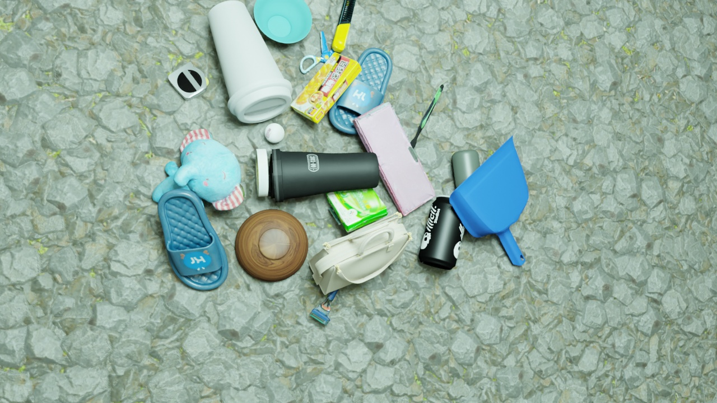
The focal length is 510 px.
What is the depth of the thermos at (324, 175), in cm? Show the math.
Edge pixels: (269, 175), (379, 175)
Actual size parallel to the image plane ~ 22.0 cm
Apparent size = 379 - 269 = 110 px
Distance from the camera = focal length * actual size / apparent size = 510 * 22.0 / 110 = 102.0 cm
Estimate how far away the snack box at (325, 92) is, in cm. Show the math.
Edge pixels: (351, 58), (304, 116)
Actual size parallel to the image plane ~ 15.5 cm
Apparent size = sqrt((351 - 304)**2 + (116 - 58)**2) = 75 px
Distance from the camera = focal length * actual size / apparent size = 510 * 15.5 / 75 = 105.4 cm
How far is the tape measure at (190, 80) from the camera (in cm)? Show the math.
Edge pixels: (176, 90), (203, 72)
Actual size parallel to the image plane ~ 6.6 cm
Apparent size = sqrt((203 - 176)**2 + (90 - 72)**2) = 32 px
Distance from the camera = focal length * actual size / apparent size = 510 * 6.6 / 32 = 105.2 cm
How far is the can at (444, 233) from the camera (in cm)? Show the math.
Edge pixels: (448, 197), (429, 265)
Actual size parallel to the image plane ~ 15.1 cm
Apparent size = sqrt((448 - 429)**2 + (265 - 197)**2) = 71 px
Distance from the camera = focal length * actual size / apparent size = 510 * 15.1 / 71 = 108.5 cm
